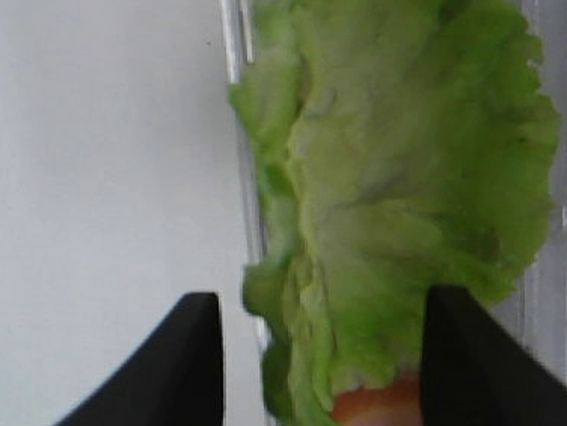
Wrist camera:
Question: In this image, which is closer: the spot at <196, 71> or the spot at <454, 396>?
Answer: the spot at <454, 396>

Question: What is the depth value of the spot at <211, 328>?
Answer: about 109mm

Question: distance from camera to the spot at <361, 253>?
Answer: about 174mm

Question: Does the spot at <453, 339> or the spot at <258, 227> sit farther from the camera?
Answer: the spot at <258, 227>

Question: How far away does the spot at <341, 385> sit from the point where this was shot?
Answer: about 190mm

